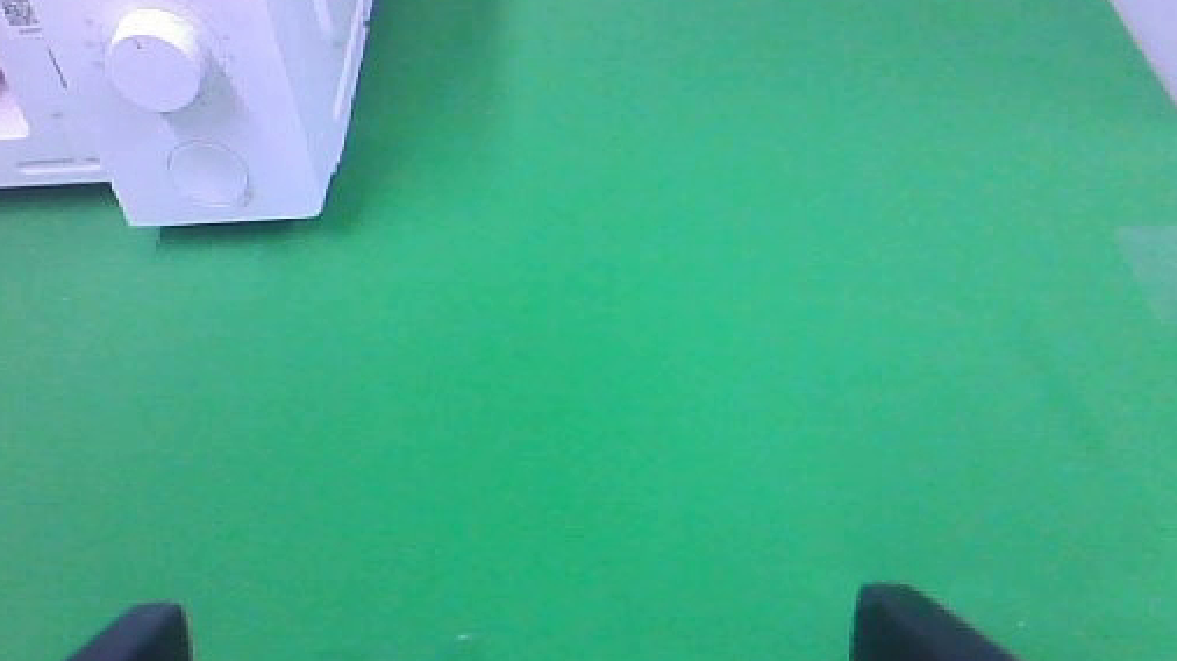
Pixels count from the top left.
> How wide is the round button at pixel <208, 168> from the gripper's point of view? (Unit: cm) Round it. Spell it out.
three centimetres
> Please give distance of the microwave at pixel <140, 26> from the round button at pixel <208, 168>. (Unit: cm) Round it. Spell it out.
eight centimetres
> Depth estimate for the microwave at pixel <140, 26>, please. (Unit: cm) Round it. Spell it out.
forty-five centimetres
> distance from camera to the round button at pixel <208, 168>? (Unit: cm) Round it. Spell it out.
fifty-one centimetres
